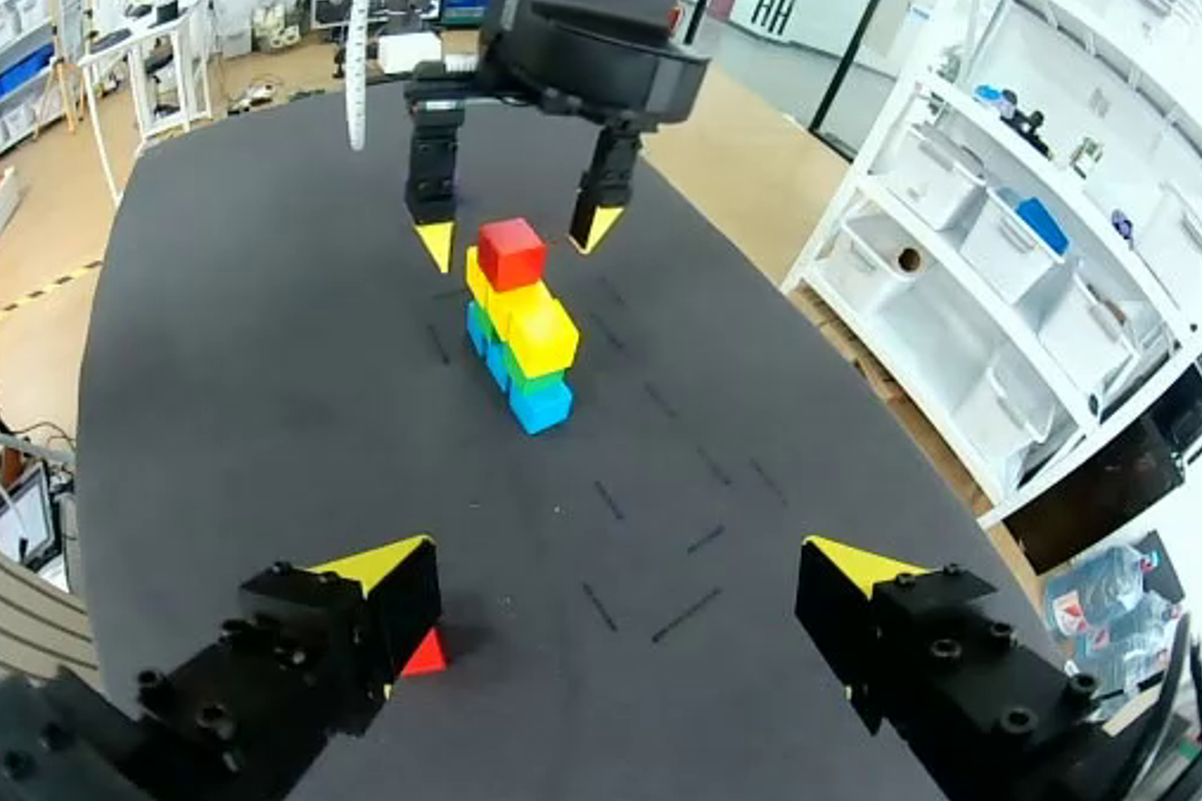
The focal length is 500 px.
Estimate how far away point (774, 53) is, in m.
3.183
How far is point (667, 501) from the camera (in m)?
0.333
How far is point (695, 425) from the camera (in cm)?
38.0
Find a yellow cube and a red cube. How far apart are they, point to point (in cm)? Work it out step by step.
Yellow cube: pixel (544, 337), depth: about 27.7 cm
Red cube: pixel (513, 254), depth: about 26.9 cm
Gap across the image: about 4.9 cm
Depth gap = 27.7 - 26.9 = 0.8 cm
Distance = sqrt(gap across the image^2 + depth gap^2) = sqrt(4.9^2 + 0.8^2) = 5.0 cm
